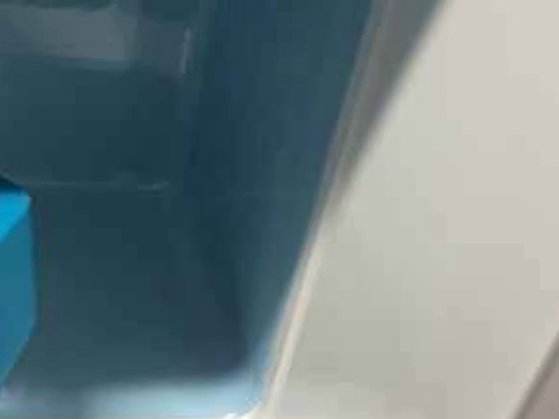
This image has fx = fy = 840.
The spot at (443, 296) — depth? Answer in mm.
156 mm
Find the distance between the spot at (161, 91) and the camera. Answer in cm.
30.3 cm
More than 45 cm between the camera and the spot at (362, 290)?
no
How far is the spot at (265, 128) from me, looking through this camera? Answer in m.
0.242 m
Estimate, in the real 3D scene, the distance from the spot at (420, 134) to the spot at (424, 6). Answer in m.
0.024 m
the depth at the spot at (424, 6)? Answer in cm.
16.9 cm
